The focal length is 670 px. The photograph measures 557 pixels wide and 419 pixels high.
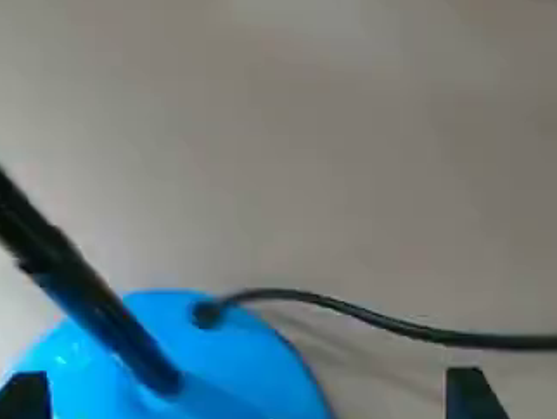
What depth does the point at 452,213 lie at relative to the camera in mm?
276

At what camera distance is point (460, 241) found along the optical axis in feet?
0.887

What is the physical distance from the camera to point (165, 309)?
258 mm

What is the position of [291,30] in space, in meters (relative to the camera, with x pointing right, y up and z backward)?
(0.007, 0.090, -0.328)

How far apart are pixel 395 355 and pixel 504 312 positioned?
0.044m

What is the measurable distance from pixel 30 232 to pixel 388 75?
210 millimetres

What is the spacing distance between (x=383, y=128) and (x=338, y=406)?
11.9 centimetres

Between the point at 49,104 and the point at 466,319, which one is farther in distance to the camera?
the point at 49,104

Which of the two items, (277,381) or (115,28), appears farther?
(115,28)

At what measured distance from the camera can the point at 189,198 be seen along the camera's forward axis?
11.77 inches

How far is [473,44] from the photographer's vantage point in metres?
0.307

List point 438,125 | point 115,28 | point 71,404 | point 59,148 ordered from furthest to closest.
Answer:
point 115,28 → point 59,148 → point 438,125 → point 71,404

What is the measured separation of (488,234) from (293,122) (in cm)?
9.9

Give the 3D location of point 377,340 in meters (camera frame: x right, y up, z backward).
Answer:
(0.038, -0.049, -0.260)

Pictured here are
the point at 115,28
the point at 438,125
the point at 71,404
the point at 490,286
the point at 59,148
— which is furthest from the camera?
the point at 115,28

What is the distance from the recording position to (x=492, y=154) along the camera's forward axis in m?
0.283

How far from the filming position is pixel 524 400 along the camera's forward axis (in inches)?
9.56

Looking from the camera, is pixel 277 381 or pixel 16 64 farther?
pixel 16 64

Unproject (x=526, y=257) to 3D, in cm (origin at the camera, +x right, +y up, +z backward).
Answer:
(9.7, -1.8, -26.3)

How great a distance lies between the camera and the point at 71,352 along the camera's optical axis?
0.815 feet

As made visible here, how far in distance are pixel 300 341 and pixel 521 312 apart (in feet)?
0.277

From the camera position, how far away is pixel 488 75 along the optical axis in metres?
0.299

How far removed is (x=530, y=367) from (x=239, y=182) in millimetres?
138
